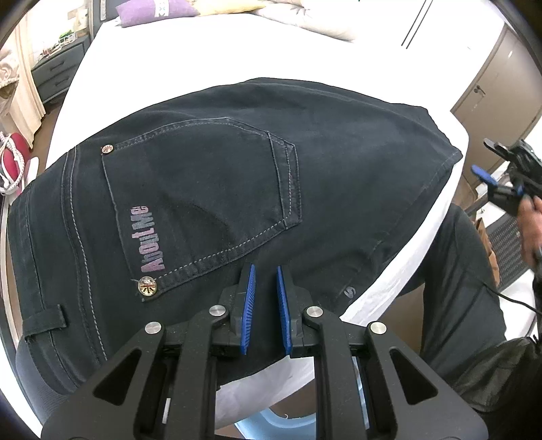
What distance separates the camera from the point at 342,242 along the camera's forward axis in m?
0.14

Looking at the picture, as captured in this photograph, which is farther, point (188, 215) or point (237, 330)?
point (188, 215)

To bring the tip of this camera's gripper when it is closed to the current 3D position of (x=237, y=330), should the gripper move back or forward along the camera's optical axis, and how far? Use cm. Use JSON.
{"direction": "back", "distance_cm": 6.0}

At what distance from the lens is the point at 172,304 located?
0.10 meters

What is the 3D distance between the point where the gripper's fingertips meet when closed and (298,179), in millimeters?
72

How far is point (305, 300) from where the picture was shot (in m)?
0.09

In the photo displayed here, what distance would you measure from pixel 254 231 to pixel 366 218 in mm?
90

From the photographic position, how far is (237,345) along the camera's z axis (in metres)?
0.07

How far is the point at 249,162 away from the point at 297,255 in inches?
2.92

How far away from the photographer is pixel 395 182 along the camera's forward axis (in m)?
0.18

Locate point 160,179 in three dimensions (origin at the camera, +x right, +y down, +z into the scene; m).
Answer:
(-0.072, -0.027, 0.127)

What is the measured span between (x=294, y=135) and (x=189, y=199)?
0.337ft

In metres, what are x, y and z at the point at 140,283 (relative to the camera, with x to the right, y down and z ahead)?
(-0.072, 0.036, 0.100)

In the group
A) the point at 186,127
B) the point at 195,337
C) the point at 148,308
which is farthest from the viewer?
the point at 186,127

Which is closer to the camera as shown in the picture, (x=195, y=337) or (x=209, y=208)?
(x=195, y=337)

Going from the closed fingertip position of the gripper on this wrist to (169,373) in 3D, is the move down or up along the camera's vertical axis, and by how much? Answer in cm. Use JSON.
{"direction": "down", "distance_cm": 2.2}

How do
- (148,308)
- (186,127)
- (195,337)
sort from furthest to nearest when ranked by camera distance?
(186,127) → (148,308) → (195,337)

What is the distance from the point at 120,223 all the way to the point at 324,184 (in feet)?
0.48

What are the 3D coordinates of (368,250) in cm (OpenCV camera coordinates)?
(7.6, 2.3, 14.6)

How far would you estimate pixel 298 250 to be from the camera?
13.5cm

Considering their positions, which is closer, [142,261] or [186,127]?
[142,261]

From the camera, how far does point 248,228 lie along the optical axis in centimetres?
13.2

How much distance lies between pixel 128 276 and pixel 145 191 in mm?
55

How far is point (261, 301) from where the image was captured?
11.7cm

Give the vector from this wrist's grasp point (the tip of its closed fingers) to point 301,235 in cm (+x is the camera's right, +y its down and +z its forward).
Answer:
(2.3, -2.5, 0.9)

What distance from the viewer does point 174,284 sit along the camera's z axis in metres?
0.11

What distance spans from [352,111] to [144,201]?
0.22 metres
